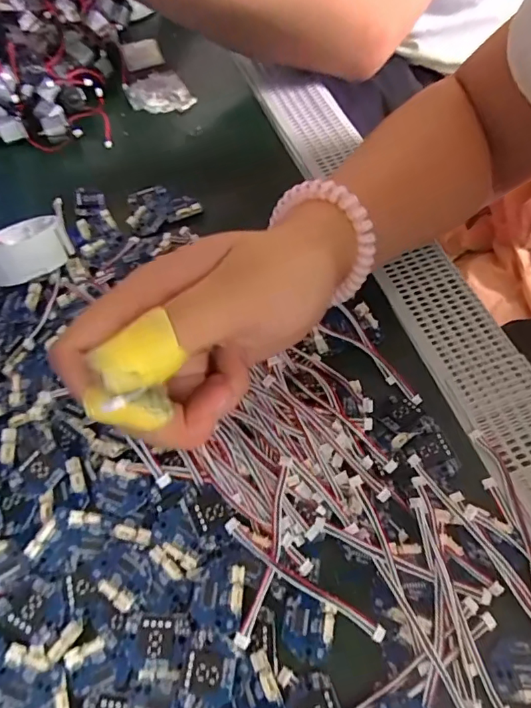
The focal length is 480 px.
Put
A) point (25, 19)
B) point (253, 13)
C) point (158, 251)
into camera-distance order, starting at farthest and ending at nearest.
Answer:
point (25, 19) > point (253, 13) > point (158, 251)

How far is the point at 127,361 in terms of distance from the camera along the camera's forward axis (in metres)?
0.145

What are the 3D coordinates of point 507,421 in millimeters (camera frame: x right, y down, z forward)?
(128, 36, 256)

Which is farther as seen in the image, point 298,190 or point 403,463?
point 403,463

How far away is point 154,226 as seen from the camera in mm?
341

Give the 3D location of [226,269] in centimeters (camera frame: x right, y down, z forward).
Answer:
(-1.3, -2.8, 16.0)

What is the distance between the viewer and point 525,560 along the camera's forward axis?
22.0 cm

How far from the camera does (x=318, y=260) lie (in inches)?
6.90

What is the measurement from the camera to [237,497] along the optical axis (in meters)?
0.230

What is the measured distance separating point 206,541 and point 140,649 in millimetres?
51

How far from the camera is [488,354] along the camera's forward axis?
27.6 centimetres

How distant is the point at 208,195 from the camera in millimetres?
513

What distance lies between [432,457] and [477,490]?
0.086 feet

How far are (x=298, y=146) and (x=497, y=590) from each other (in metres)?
0.331

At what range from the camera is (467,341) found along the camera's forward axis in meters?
0.283

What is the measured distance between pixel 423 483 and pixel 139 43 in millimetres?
477

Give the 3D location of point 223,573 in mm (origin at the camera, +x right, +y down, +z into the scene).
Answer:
(-19, 100, 216)

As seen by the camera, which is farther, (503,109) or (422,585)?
(503,109)

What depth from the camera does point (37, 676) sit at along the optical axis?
0.652ft

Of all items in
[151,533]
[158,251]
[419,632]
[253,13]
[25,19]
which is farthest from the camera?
[25,19]

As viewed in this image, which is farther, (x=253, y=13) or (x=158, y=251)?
(x=253, y=13)

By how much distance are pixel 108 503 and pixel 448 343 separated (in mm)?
207

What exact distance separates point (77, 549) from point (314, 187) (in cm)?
20.2
